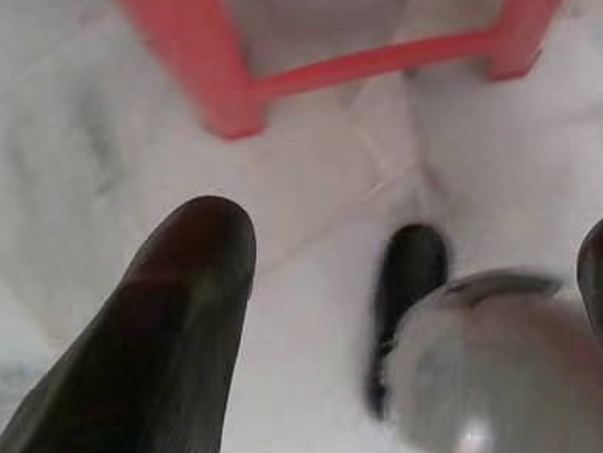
From this vantage point, how far off is the spot at pixel [224, 89]? Roughly is fine. Write numbers in words.
four hundred sixty-three millimetres

Which is closer: the spot at pixel [524, 41], the spot at pixel [72, 357]?
the spot at pixel [72, 357]

How far apart, point to point, are the spot at pixel [376, 78] and the spot at pixel [342, 182]? Roughly is fine. Write numbers in words.
one hundred ten millimetres

Estimate how far from the lens the spot at pixel [344, 150] is. Roughly is fine. Write numbers in words.
six hundred thirty-one millimetres

What is the depth value of the spot at pixel [376, 78]? Roughly is fine. Write numbers in words.
six hundred twenty-six millimetres

Along the viewing direction, how far away is the spot at pixel [342, 182]? Roughly is fine. Write numbers in words.
six hundred thirty-two millimetres

Please tell me the depth of the spot at pixel [547, 190] as seen from the camera. Roughly is fine. Write numbers in words.
six hundred fourteen millimetres

